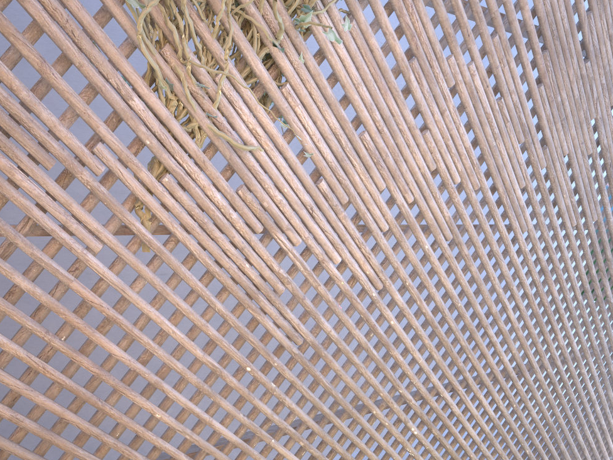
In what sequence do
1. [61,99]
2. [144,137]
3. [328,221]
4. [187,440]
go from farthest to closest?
[61,99] > [328,221] > [187,440] > [144,137]

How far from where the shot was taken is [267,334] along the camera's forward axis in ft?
6.23

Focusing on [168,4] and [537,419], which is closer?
[168,4]

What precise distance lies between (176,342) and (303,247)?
1.00 metres

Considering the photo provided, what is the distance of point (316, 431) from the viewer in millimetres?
1967

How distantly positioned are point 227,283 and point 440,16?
3.99 feet

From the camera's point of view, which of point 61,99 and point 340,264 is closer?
point 340,264

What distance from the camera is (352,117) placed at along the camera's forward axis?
3.60 metres

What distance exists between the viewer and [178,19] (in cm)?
163

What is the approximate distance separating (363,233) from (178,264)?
2.62 feet

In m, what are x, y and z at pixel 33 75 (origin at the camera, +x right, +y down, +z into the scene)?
(-1.23, -0.64, 2.78)

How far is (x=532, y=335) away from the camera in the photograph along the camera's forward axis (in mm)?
2782

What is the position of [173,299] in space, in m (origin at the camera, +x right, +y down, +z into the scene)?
(-0.41, 0.20, 1.63)

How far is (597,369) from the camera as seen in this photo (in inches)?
133

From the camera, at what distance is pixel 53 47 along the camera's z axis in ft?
9.26

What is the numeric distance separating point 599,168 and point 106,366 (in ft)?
8.54

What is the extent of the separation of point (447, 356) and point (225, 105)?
150 centimetres

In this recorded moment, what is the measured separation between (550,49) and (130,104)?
1832 mm

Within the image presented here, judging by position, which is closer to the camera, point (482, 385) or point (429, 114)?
point (429, 114)

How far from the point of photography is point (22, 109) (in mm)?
1426

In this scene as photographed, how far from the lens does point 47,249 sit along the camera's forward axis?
149cm

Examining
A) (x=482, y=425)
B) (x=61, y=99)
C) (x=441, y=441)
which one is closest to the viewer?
(x=441, y=441)

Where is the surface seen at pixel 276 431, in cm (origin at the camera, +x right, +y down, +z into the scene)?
(-12, 76, 195)
